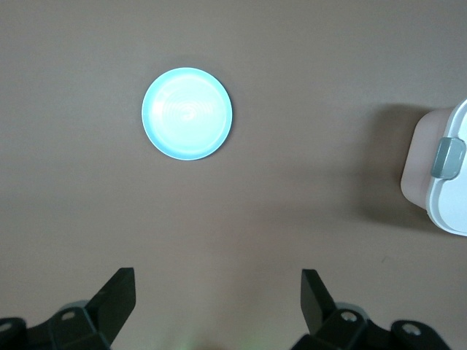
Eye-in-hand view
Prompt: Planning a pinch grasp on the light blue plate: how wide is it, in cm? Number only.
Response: 18.5

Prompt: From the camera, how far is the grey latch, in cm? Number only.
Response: 43.7

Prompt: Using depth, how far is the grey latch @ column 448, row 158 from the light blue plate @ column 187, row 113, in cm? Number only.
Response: 46.7

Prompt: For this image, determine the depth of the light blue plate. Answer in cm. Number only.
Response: 58.5

